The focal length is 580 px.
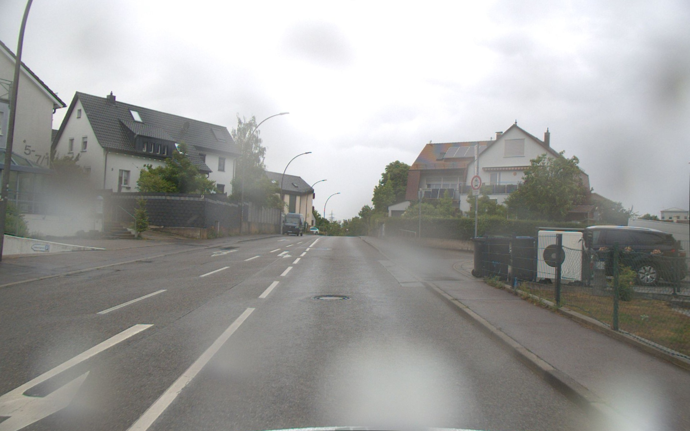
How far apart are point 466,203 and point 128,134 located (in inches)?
1249

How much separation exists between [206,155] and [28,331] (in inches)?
2080

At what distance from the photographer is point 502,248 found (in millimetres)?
12970

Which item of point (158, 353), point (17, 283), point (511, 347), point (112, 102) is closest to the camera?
point (158, 353)

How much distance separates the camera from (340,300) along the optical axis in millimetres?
10860

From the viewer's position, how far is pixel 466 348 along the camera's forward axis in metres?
7.01

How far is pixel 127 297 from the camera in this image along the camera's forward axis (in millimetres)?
11170

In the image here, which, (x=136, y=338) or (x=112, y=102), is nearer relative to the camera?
(x=136, y=338)

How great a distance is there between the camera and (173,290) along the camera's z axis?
12.0 meters

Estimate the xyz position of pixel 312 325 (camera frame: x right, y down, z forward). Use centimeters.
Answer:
(-55, 158, 849)

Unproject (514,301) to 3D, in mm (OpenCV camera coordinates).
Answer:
(2942, 1528, 10415)

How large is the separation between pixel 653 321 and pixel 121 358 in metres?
7.79

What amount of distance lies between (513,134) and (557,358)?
52516mm

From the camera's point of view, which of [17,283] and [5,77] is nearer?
[17,283]

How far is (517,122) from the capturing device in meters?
56.3

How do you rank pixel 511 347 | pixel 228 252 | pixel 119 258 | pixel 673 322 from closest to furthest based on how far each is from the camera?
pixel 511 347
pixel 673 322
pixel 119 258
pixel 228 252

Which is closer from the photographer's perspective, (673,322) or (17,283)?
(673,322)

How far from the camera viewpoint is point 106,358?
616cm

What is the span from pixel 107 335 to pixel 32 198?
2681 centimetres

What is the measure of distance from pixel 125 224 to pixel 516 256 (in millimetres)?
32027

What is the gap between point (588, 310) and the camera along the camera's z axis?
9.76m

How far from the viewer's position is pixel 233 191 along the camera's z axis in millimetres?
61802

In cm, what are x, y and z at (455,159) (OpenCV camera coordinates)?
(1136, -545, 6284)
